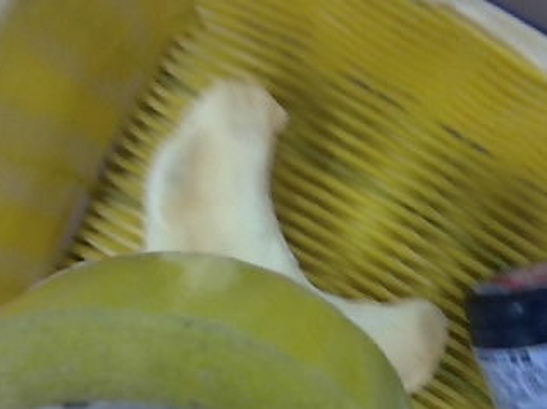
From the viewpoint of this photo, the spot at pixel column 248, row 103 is 25.6cm away.
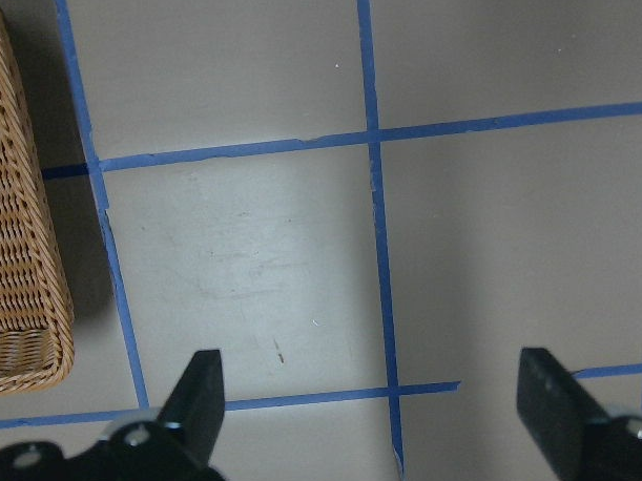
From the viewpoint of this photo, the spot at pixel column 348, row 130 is 40.9cm away.
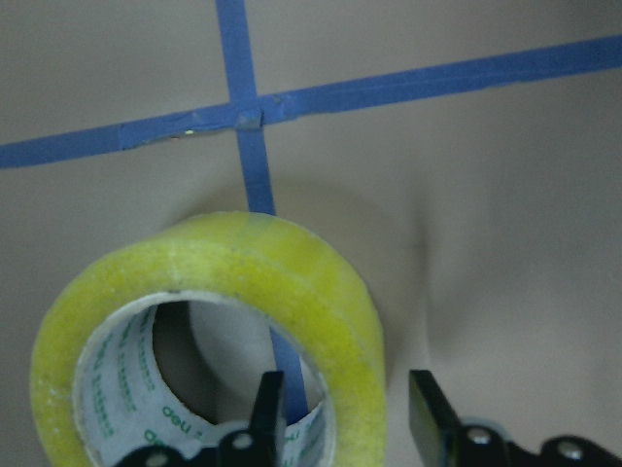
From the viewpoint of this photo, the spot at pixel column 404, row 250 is 16.5cm away.
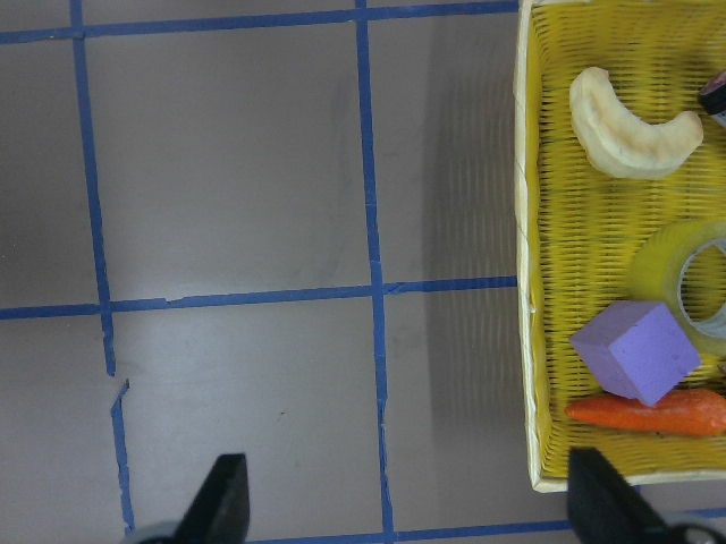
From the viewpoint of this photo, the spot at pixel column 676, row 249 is 42.7cm away.
